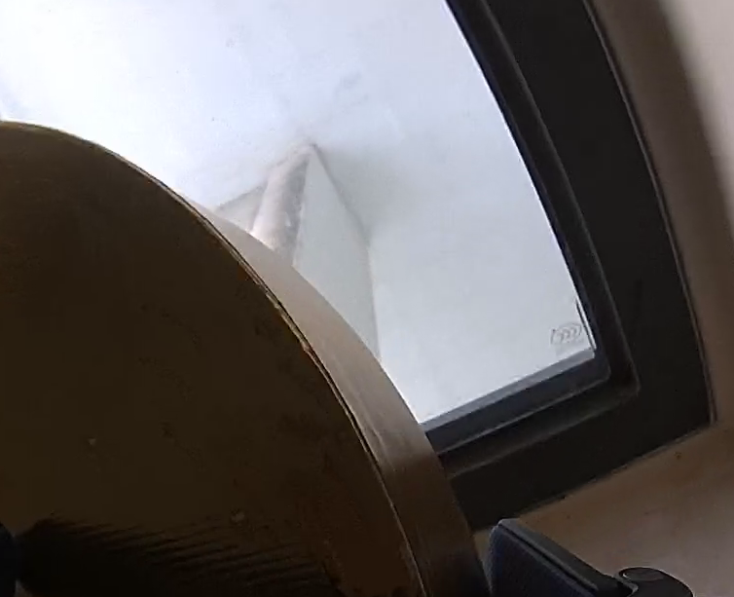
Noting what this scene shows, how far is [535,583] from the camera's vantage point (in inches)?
4.09

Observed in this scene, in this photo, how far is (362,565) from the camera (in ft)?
0.319

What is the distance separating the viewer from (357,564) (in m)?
0.097

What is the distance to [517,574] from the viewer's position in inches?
4.28
